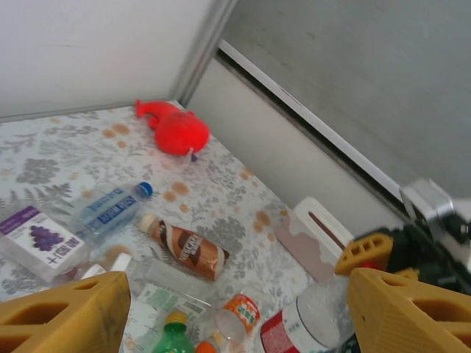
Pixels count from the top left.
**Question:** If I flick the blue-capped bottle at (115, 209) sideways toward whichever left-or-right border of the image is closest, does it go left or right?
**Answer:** left

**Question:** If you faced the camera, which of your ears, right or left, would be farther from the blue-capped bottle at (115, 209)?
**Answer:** left

